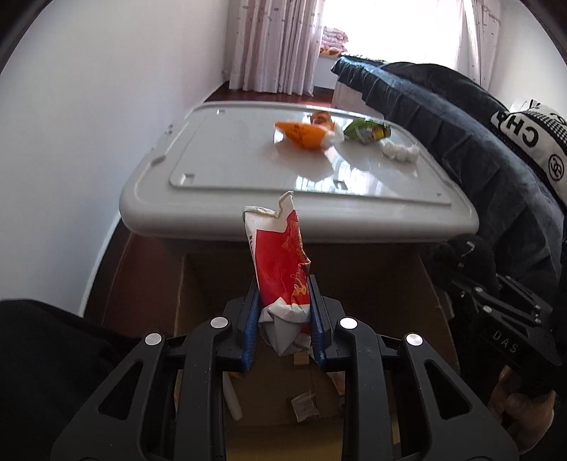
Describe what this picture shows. A black gripper holds a crumpled wrapper over an open bin with a few scraps inside, while more crumpled pieces lie on a pale lid behind it, in a room with a bed and a curtained window.
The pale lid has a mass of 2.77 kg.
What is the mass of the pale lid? 2.77 kg
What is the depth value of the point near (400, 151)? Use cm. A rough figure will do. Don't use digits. thirty-nine centimetres
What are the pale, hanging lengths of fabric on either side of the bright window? Curtains
